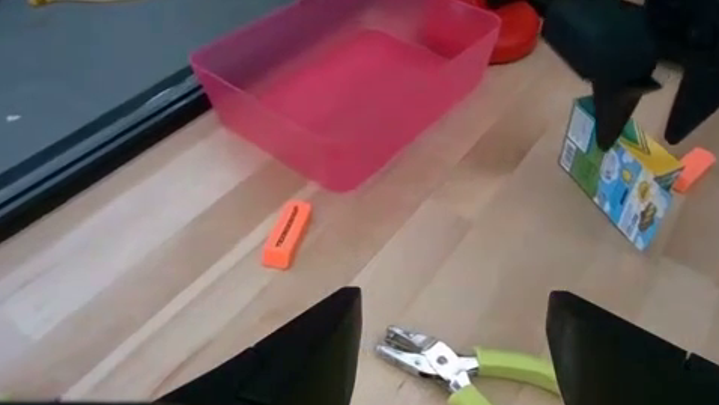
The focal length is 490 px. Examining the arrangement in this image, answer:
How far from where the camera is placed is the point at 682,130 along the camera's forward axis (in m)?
0.335

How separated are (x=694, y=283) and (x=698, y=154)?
14.8 cm

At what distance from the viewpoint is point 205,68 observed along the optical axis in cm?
45.3

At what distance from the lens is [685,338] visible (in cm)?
31.6

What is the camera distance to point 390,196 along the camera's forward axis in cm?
41.8

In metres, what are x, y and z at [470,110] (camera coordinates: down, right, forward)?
(-0.094, 0.114, 0.496)

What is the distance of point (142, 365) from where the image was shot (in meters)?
0.324

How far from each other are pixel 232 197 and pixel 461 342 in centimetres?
22.4

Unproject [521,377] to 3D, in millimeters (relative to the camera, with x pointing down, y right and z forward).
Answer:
(111, 102, 295)

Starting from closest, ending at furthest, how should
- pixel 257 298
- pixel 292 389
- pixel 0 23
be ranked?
pixel 292 389
pixel 257 298
pixel 0 23

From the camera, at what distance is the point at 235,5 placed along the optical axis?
8.473ft

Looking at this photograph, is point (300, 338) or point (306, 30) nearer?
point (300, 338)

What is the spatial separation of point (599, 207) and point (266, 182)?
0.944ft

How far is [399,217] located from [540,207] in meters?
0.122

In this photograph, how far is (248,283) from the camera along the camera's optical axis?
364 millimetres

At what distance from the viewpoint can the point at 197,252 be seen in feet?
1.264

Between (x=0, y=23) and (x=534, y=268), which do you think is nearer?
(x=534, y=268)

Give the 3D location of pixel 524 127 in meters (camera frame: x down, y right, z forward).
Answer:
(-0.075, 0.164, 0.475)

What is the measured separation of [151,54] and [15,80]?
20.71 inches

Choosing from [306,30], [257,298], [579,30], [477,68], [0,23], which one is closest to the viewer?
[579,30]

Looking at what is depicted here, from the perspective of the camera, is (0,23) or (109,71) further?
(0,23)

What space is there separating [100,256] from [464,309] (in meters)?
0.276

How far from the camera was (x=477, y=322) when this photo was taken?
333 millimetres
